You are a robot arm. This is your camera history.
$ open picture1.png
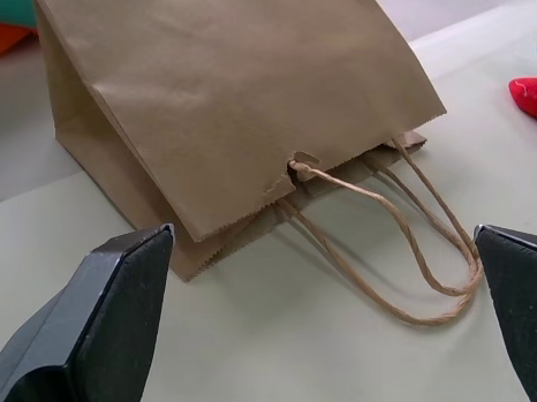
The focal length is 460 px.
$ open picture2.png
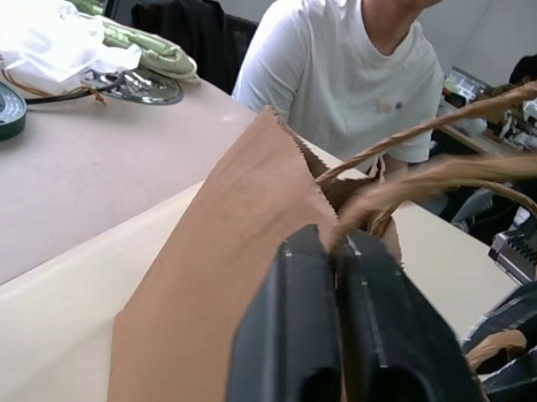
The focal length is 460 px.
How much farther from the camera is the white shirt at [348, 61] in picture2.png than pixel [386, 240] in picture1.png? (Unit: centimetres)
60.8 cm
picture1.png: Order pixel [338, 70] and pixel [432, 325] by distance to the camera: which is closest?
pixel [432, 325]
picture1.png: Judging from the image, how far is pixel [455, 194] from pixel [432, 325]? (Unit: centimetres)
10.0 cm
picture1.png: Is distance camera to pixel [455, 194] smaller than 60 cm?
yes
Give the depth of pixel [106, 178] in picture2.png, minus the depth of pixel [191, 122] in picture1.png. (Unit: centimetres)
17.7 cm
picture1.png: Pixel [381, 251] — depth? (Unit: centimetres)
23.3 cm
